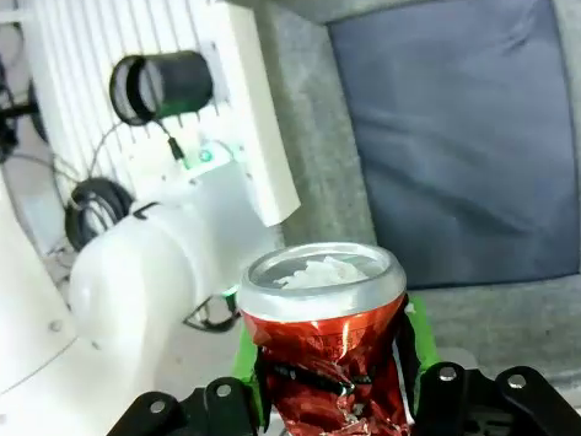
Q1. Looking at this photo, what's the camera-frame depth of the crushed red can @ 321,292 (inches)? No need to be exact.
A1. About 5 in

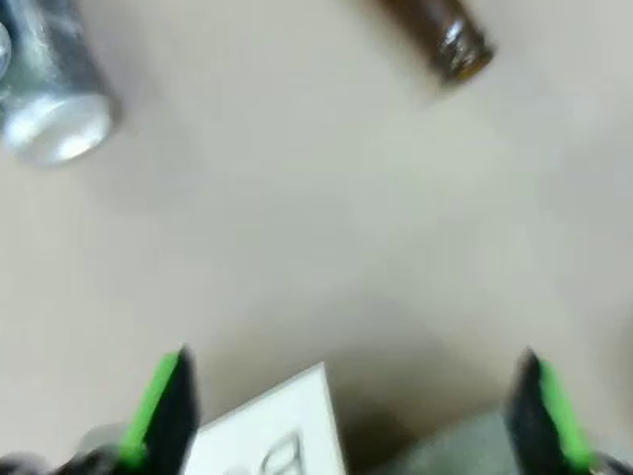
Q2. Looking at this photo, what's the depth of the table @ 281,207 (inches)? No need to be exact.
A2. About 10 in

